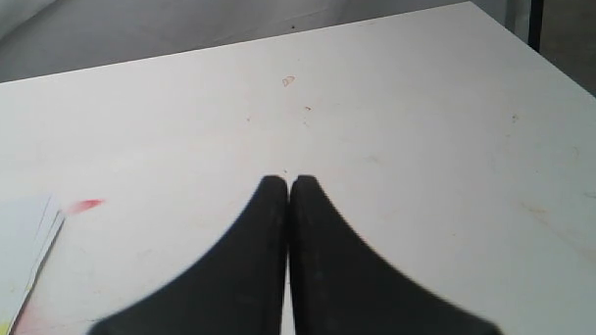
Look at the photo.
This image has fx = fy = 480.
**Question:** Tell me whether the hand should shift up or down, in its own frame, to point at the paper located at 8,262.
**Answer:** down

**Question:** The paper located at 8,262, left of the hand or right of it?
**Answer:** left

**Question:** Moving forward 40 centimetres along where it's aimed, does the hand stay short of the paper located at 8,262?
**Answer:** no

